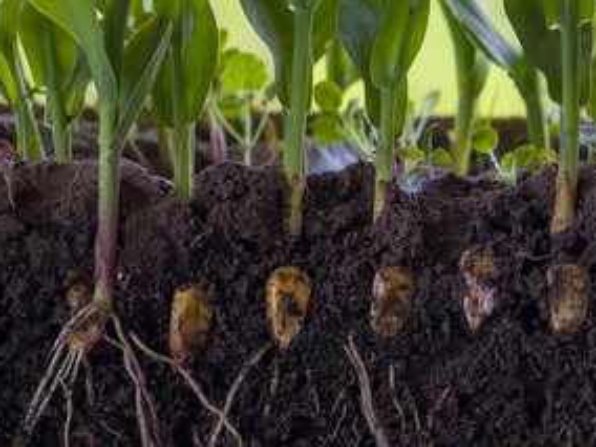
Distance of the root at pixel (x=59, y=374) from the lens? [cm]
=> Its depth is about 34.4 centimetres.
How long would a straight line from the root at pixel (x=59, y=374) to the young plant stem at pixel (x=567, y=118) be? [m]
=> About 0.091 metres apart.
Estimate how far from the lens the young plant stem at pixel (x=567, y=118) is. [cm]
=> The camera is 35.0 centimetres from the young plant stem at pixel (x=567, y=118).
